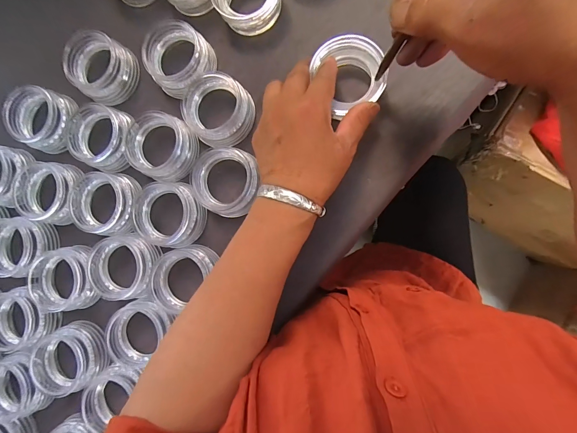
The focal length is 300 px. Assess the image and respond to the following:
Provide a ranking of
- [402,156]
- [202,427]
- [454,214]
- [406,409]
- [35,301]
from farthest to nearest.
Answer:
[454,214] > [35,301] > [402,156] > [202,427] > [406,409]

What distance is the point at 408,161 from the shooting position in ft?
0.926

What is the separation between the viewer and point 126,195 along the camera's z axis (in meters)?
0.308

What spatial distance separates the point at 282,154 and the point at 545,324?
0.703 ft

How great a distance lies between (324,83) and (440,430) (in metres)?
0.240

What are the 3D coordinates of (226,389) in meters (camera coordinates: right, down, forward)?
(-0.041, 0.114, 0.197)

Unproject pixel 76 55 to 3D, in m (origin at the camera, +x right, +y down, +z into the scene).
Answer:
(-0.230, -0.174, 0.325)

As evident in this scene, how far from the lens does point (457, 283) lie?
1.378 feet

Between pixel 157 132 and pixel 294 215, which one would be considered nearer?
pixel 294 215

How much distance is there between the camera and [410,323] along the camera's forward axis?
23.3cm

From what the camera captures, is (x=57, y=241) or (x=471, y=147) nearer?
(x=57, y=241)

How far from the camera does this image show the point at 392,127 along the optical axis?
283 millimetres

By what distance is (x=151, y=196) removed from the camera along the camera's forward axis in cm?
31.0

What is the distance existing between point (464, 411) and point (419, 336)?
0.060 meters

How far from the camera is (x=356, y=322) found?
0.232 meters

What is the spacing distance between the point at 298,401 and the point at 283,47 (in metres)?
0.315

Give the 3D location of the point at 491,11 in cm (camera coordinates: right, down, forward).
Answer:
(9.7, -9.8, 14.4)

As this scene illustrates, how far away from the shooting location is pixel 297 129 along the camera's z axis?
22.9cm

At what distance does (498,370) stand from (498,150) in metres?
0.409

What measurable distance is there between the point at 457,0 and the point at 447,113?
141 millimetres

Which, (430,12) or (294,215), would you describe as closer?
(430,12)

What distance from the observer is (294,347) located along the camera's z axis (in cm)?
22.2

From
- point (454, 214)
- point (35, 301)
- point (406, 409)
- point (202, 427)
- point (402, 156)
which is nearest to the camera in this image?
point (406, 409)
